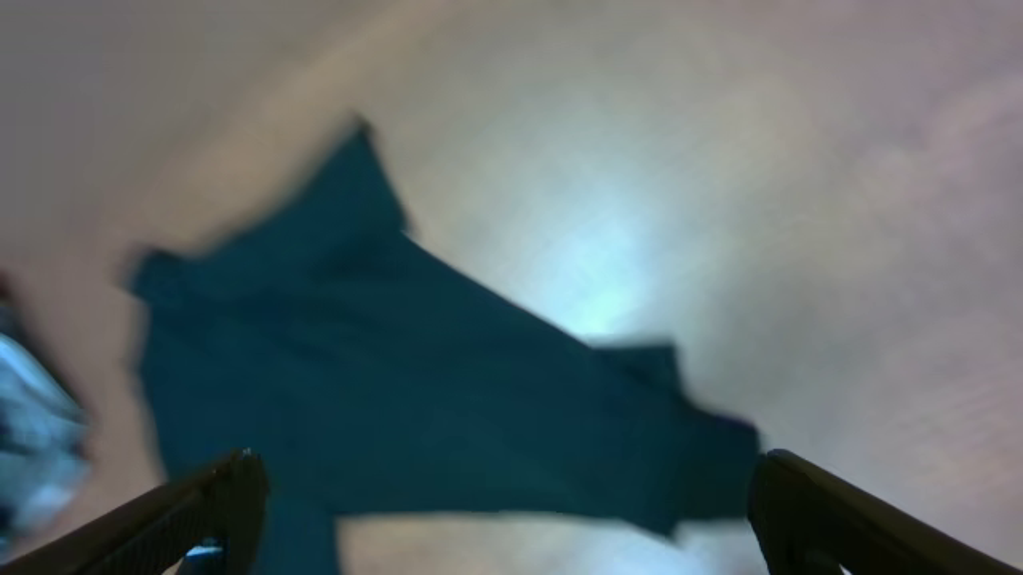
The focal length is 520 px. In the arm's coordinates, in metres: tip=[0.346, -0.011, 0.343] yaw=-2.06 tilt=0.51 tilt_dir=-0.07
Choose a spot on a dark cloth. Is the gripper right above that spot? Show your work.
Dark cloth: at (339, 358)
Going straight down, the gripper lands at: (603, 341)
Gap right in the picture ~ -0.252 m
Gap up in the picture ~ -0.022 m
Picture right, in the arm's axes = (cos(yaw), sin(yaw)) = (cos(-2.06), sin(-2.06)) = (-0.470, -0.883)
Picture up, in the arm's axes = (-sin(yaw), cos(yaw)) = (0.883, -0.470)
Move = gap right * picture right + gap up * picture up = -0.252 * (-0.470, -0.883) + (-0.022) * (0.883, -0.470) = (0.099, 0.233) m
Goal = tip + move = (0.346, -0.011) + (0.099, 0.233) = (0.445, 0.222) m
Length of the move = sqrt(0.099**2 + 0.233**2) = 0.253 m
Lined up (within 0.02 m)? 0.253 >= 0.02, so no
